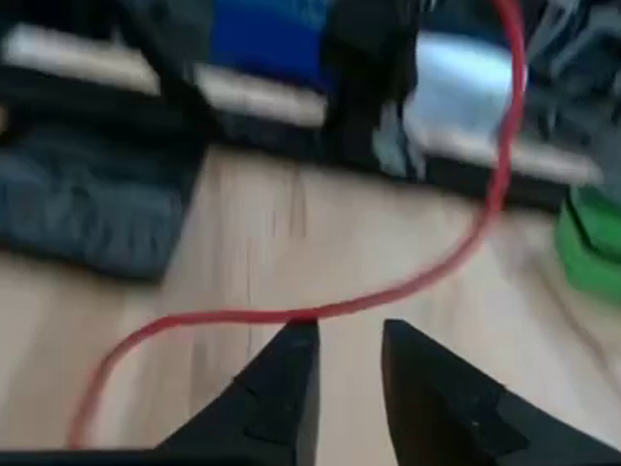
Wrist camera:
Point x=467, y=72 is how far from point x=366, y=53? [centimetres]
roughly 123.4 cm
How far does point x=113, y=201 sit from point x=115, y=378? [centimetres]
roughly 13.8 cm
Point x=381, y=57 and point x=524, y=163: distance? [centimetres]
roughly 30.0 cm
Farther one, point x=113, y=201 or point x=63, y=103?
point x=63, y=103
